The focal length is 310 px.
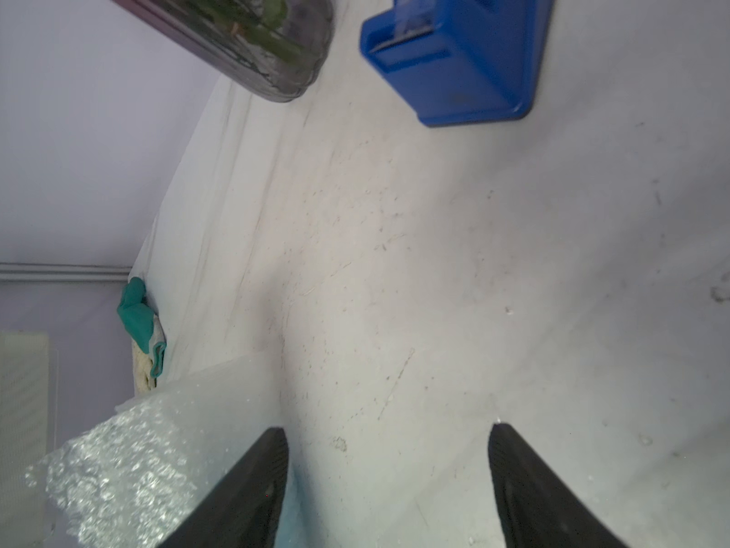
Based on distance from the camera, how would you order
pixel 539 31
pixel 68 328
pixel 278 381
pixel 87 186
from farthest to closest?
pixel 68 328 → pixel 87 186 → pixel 278 381 → pixel 539 31

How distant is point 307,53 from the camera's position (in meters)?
0.239

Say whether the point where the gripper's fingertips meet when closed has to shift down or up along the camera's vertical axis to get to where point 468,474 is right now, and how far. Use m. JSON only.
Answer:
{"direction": "down", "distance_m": 0.048}

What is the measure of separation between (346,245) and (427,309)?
0.081 meters

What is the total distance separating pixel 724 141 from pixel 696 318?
0.185 feet

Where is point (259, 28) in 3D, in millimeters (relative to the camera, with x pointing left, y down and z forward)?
(73, -160, 217)

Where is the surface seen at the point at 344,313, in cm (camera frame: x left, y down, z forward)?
(1.5, 2.6, 22.8)

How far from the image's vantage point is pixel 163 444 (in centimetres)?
21.6

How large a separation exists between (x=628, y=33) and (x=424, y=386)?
17.7cm

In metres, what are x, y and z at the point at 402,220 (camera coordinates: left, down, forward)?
(-0.024, -0.032, 0.192)

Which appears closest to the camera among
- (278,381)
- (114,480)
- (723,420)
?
(723,420)

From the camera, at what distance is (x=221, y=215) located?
0.393 meters

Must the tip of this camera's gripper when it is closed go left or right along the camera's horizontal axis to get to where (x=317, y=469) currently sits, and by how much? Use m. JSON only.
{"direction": "left", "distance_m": 0.043}

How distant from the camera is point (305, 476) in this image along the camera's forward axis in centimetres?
25.9

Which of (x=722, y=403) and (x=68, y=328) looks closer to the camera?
(x=722, y=403)

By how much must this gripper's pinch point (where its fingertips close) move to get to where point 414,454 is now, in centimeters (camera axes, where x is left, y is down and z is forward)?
(-2.3, 5.0, 8.6)

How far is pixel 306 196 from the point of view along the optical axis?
0.870 ft

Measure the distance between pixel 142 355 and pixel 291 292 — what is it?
1.701 ft

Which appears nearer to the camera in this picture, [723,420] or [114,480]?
[723,420]

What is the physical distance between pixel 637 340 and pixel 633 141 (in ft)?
0.235

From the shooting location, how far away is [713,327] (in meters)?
0.097

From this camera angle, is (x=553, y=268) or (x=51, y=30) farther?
(x=51, y=30)

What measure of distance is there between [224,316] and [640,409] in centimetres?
38.2

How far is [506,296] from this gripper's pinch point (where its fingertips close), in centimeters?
8.8

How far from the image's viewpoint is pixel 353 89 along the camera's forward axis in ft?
0.740

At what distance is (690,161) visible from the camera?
0.101 meters

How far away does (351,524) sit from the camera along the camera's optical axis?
219 millimetres
